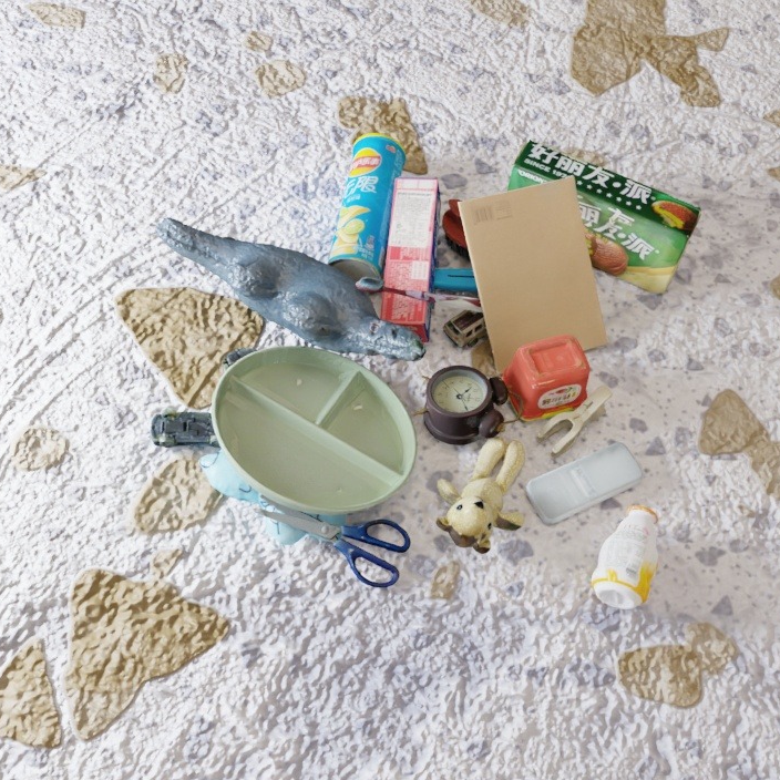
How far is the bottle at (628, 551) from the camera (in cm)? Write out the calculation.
Opposite edges: (646, 507), (613, 607)
Physical size ≈ 11.3 cm
Size in pixels = sqrt((646 - 613)^2 + (607 - 507)^2) = 105 px
Focal length ≈ 1020 px
Distance = focal length * physical size / size in pixels = 1020 * 11.3 / 105 = 109.8 cm
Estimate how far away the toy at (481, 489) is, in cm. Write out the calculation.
Opposite edges: (488, 438), (487, 552)
Physical size ≈ 12.4 cm
Size in pixels = sqrt((488 - 487)^2 + (552 - 438)^2) = 114 px
Distance = focal length * physical size / size in pixels = 1020 * 12.4 / 114 = 110.9 cm
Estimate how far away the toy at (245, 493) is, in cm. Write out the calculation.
Opposite edges: (206, 455), (339, 525)
Physical size ≈ 16.2 cm
Size in pixels = sqrt((339 - 206)^2 + (525 - 455)^2) = 150 px
Distance = focal length * physical size / size in pixels = 1020 * 16.2 / 150 = 110.2 cm
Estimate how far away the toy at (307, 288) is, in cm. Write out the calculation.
Opposite edges: (158, 222), (423, 355)
Physical size ≈ 34.2 cm
Size in pixels = sqrt((423 - 158)^2 + (355 - 222)^2) = 297 px
Distance = focal length * physical size / size in pixels = 1020 * 34.2 / 297 = 117.5 cm
